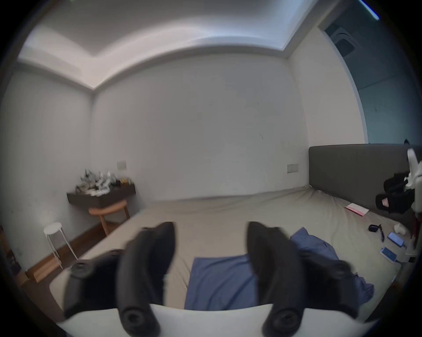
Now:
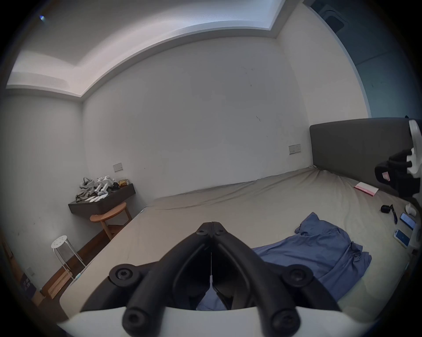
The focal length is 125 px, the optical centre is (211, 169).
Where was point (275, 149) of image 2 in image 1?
[274, 167]
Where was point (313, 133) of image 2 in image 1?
[311, 154]
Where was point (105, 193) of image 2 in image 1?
[107, 188]
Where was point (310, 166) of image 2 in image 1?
[305, 185]
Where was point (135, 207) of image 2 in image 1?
[135, 206]
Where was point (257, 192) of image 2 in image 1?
[253, 205]
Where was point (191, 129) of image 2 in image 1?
[197, 140]
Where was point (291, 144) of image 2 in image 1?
[290, 163]
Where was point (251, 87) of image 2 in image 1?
[258, 106]
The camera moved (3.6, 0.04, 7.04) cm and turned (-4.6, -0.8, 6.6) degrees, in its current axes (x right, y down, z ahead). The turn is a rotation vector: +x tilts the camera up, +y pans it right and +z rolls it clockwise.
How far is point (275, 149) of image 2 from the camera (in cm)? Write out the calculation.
Match in image 1: (274, 167)
Lens distortion: too large to triangulate
Depth ≈ 125.0 cm
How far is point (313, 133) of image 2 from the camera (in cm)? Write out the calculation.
Match in image 1: (311, 154)
Lens distortion: too large to triangulate
Depth ≈ 107.6 cm
